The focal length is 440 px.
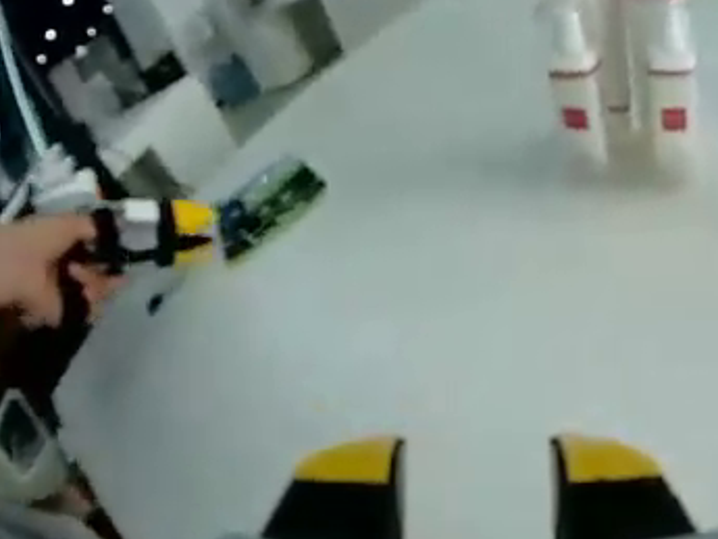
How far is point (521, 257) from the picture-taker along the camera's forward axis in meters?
0.23

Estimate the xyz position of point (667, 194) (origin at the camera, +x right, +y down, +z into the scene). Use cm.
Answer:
(18.0, -4.4, 20.9)

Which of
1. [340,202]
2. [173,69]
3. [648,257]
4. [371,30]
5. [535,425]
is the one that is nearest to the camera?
[535,425]

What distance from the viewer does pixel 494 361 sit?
20.1 centimetres

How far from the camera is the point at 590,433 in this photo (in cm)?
15.4

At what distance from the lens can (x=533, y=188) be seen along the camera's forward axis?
26.8cm

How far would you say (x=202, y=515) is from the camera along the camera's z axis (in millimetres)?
223

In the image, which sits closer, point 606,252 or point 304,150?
point 606,252

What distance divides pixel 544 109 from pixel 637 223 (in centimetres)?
16.4

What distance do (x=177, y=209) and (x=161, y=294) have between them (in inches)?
3.89

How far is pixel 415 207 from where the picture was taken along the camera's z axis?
0.32m

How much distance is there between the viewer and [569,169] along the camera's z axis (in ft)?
0.86

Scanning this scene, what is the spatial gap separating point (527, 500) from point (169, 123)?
2051mm

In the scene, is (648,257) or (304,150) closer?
(648,257)

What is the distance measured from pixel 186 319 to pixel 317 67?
347.2 centimetres

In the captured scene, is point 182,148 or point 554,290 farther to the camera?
point 182,148

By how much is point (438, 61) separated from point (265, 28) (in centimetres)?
320.1

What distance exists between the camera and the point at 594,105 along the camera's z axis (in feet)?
0.67

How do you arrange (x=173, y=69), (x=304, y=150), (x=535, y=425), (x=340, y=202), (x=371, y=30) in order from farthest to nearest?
(x=173, y=69) > (x=371, y=30) > (x=304, y=150) > (x=340, y=202) > (x=535, y=425)

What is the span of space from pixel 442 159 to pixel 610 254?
174 mm

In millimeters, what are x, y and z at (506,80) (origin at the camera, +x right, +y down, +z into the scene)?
(142, -194, 394)

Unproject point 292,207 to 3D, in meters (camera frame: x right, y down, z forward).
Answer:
(-0.064, -0.057, 0.403)

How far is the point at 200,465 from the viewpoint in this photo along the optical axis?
0.25 m
